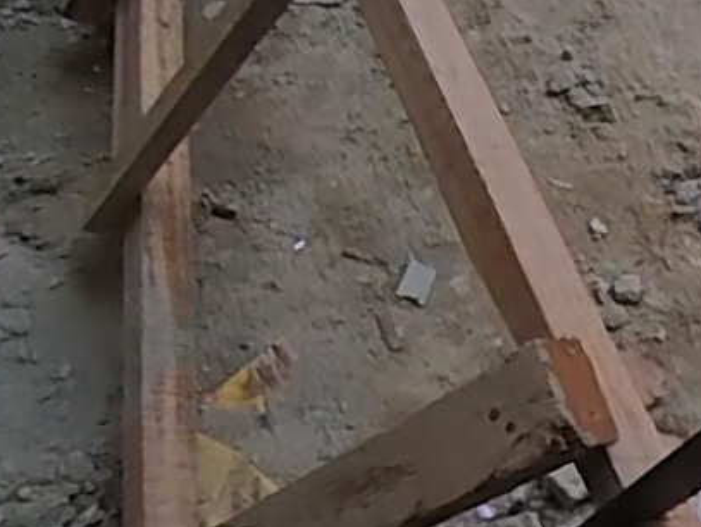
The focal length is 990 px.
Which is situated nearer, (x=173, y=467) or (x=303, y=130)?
(x=173, y=467)

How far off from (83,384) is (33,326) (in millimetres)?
87

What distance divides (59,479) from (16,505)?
0.142 ft

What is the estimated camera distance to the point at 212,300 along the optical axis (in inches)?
43.00

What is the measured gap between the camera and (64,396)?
104.4 cm

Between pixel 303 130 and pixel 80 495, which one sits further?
pixel 303 130

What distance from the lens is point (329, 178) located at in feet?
3.858

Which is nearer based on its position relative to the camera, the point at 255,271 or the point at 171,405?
the point at 171,405

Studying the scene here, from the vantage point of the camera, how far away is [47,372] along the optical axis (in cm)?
105.5

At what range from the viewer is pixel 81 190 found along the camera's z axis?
116.3cm

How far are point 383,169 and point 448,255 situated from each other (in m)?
0.140

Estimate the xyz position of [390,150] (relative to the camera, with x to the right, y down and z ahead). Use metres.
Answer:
(0.048, -0.136, 1.198)

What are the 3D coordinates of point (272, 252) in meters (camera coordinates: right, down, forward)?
(-0.086, -0.013, 1.129)

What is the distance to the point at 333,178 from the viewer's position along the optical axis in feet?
3.859

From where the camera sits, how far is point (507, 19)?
1.323m

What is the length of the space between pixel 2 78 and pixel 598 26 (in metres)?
0.763

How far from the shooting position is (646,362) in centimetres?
105.6

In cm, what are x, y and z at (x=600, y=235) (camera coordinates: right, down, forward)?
(29.3, -3.3, 114.3)

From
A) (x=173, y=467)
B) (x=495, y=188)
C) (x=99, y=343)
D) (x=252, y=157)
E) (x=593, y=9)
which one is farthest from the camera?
(x=593, y=9)

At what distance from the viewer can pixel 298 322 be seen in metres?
1.084

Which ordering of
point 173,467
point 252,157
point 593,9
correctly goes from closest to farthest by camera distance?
point 173,467, point 252,157, point 593,9

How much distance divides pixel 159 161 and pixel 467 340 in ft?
1.216

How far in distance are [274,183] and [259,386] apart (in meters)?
0.262
